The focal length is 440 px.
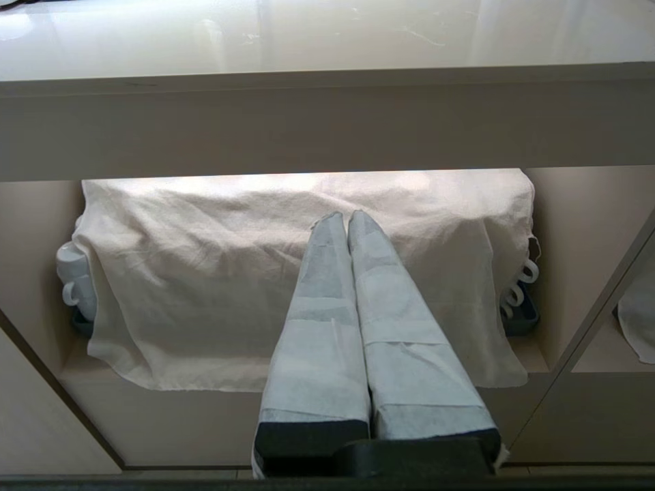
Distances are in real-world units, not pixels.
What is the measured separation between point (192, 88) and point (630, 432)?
1.00 meters

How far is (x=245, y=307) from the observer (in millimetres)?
713

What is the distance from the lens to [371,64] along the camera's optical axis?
37.7cm

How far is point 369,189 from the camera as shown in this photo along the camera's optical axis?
0.73 metres

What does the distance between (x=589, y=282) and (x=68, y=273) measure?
0.77 metres

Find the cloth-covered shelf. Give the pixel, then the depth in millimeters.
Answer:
(235, 291), 704 millimeters

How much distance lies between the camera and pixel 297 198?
716 mm

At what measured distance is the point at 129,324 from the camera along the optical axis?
0.72m

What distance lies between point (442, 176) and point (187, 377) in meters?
0.53

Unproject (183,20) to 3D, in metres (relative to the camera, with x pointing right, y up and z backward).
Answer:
(-0.159, 0.247, -0.482)

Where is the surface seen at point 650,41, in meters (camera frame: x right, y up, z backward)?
(0.287, 0.181, -0.407)

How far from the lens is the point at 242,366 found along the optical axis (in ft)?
2.36

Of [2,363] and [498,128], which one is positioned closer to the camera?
[498,128]

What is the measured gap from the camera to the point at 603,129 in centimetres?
42.0

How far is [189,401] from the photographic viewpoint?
766 millimetres

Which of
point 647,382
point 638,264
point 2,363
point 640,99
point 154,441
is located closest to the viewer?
point 640,99

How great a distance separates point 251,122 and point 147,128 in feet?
0.32
